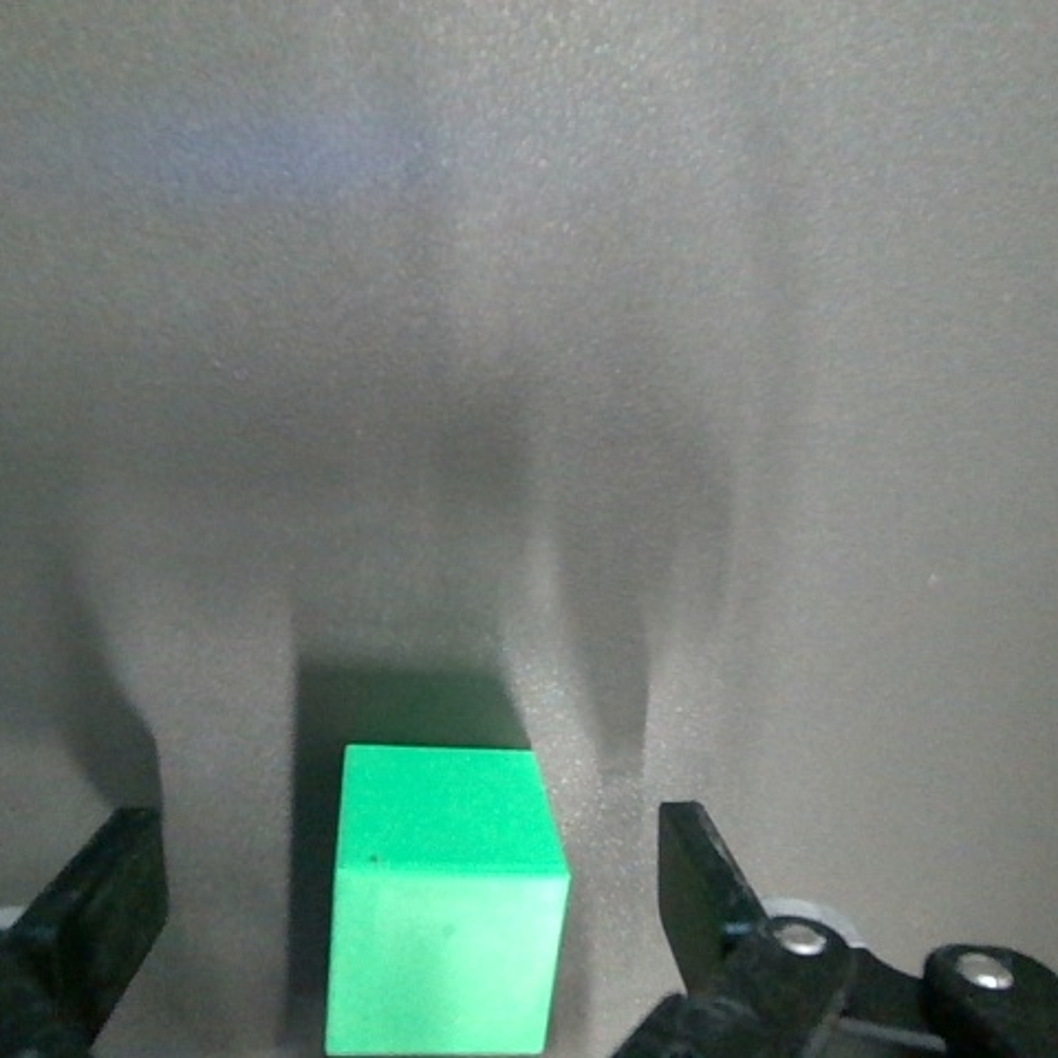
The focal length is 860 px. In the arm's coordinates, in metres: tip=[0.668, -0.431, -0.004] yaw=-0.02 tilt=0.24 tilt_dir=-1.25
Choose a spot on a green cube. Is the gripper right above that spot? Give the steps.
Green cube: pixel (452, 871)
Going straight down, the gripper lands at: (413, 861)
Error right in the picture: about 0.005 m
Error up in the picture: about 0.025 m
Picture right, in the arm's axes = (cos(yaw), sin(yaw)) = (cos(-0.02), sin(-0.02)) = (1.000, -0.020)
Picture up, in the arm's axes = (-sin(yaw), cos(yaw)) = (0.020, 1.000)
Move = error right * picture right + error up * picture up = 0.005 * (1.000, -0.020) + 0.025 * (0.020, 1.000) = (0.005, 0.025) m
Goal = tip + move = (0.668, -0.431) + (0.005, 0.025) = (0.673, -0.406) m
Distance to move = sqrt(0.005^2 + 0.025^2) = 0.025 m
Lined up (within 0.02 m)? 0.025 >= 0.02, so no
